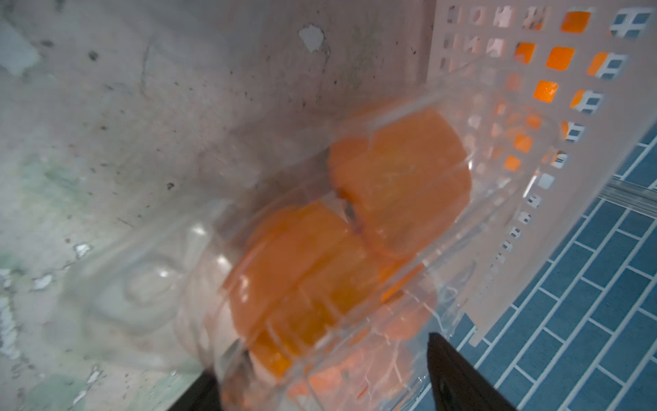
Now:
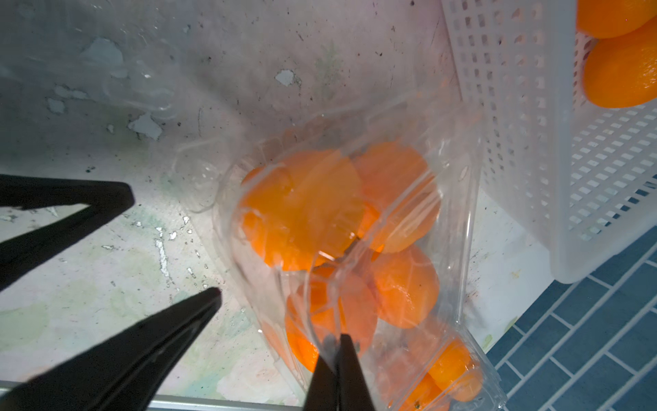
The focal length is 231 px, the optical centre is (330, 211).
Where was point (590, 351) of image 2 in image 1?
[465, 331]
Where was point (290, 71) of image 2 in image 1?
[320, 30]
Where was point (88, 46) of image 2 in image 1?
out of view
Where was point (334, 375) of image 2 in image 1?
on the gripper
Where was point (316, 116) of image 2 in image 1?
[334, 107]
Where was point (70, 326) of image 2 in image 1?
out of view
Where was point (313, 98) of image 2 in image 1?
[337, 82]
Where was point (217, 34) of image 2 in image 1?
out of view
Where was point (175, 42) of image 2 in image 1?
out of view
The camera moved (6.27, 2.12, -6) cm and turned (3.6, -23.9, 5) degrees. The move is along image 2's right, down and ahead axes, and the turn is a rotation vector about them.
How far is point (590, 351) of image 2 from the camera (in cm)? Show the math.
In image 1: (465, 331)
Lens distortion: small, but non-square pixels can throw off triangulation
Estimated depth ≈ 39.7 cm
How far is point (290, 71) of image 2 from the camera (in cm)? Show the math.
In image 1: (320, 30)
Lens distortion: small, but non-square pixels can throw off triangulation
Estimated depth ≈ 16.5 cm
